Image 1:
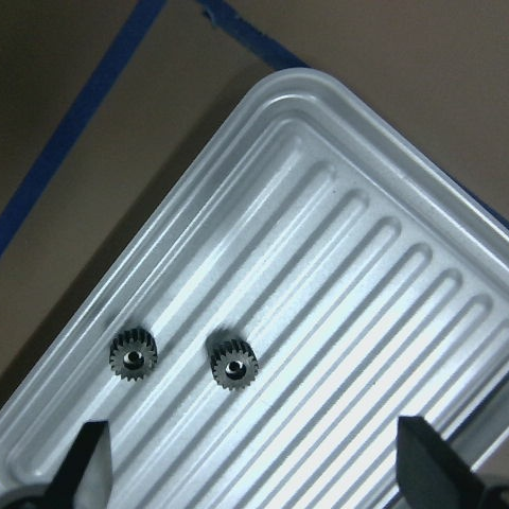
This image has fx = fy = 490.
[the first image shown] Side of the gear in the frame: left.
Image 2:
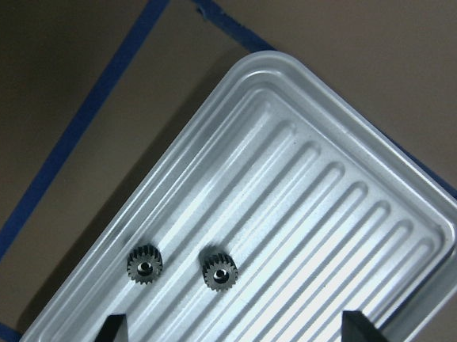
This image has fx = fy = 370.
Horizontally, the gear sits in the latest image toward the left.
